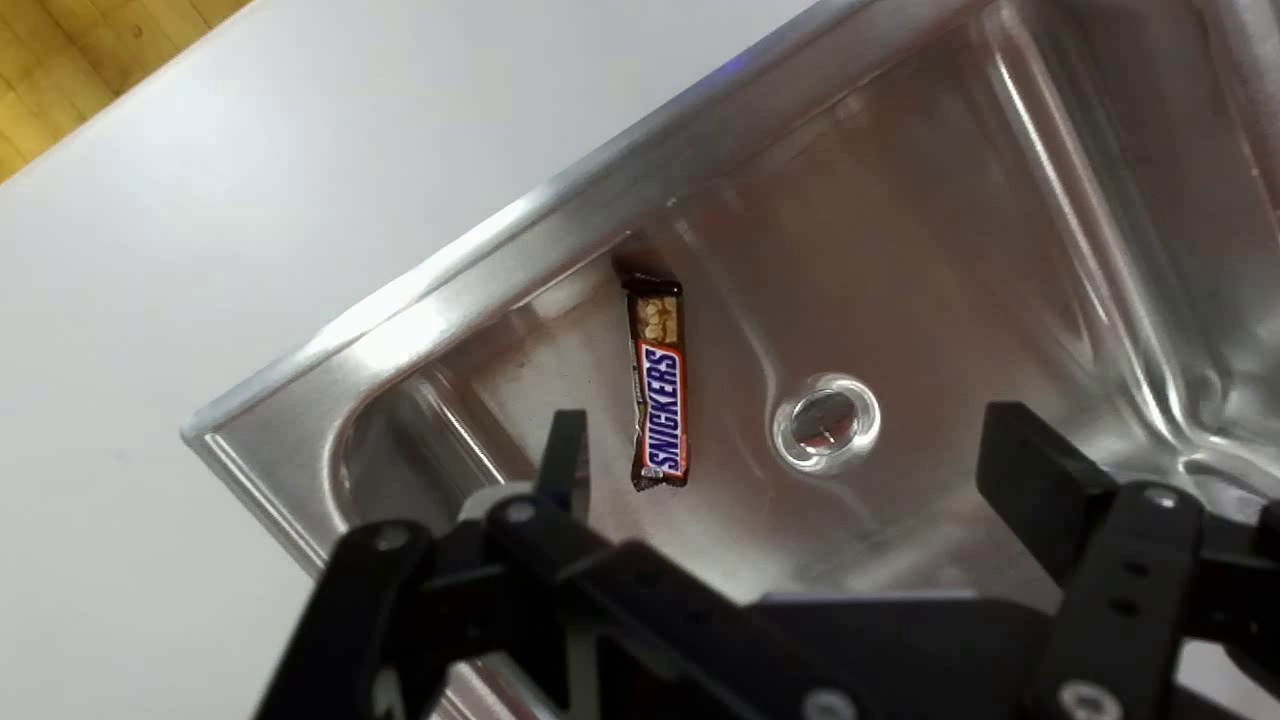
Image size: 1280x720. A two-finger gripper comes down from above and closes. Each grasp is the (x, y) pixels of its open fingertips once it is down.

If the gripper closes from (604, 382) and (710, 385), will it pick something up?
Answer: Yes

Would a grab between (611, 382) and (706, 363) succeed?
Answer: Yes

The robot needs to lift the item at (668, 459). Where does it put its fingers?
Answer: [[617, 381], [698, 377]]

